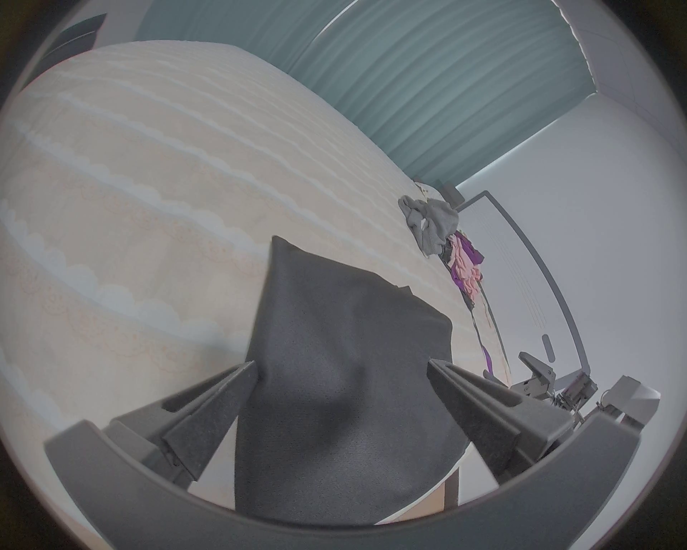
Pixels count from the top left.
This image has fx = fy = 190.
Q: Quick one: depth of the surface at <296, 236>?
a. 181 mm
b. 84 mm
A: a
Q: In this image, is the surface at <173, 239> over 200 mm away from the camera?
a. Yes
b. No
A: b
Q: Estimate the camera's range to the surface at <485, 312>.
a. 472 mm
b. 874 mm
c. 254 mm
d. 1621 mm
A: b
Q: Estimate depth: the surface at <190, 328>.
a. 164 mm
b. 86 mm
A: b
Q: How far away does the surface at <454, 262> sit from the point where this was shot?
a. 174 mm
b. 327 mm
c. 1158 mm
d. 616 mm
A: d
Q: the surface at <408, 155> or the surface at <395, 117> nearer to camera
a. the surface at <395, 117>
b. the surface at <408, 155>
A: a
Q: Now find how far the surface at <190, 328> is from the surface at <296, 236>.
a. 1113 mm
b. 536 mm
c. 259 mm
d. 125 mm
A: d
